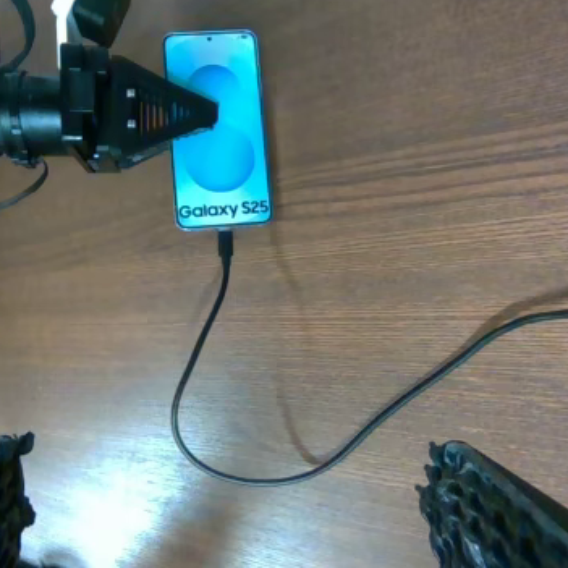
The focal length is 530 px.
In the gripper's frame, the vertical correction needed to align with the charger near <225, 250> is 8 cm down.
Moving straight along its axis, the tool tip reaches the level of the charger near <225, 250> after 30 cm.
